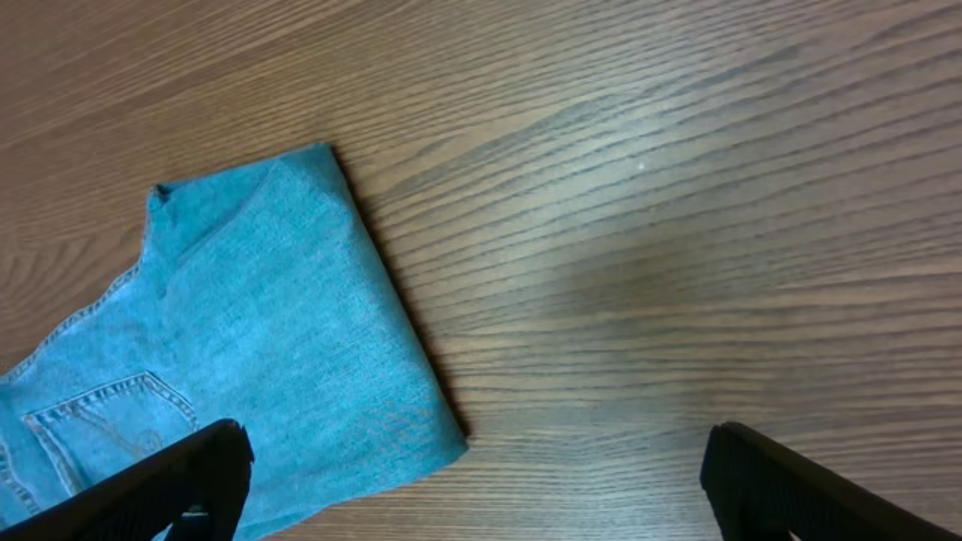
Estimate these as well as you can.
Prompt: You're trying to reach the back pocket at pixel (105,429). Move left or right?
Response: Left

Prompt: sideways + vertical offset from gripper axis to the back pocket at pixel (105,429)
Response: 30.3 centimeters left, 21.1 centimeters down

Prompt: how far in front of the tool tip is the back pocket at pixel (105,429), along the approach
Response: ~22.9 centimeters

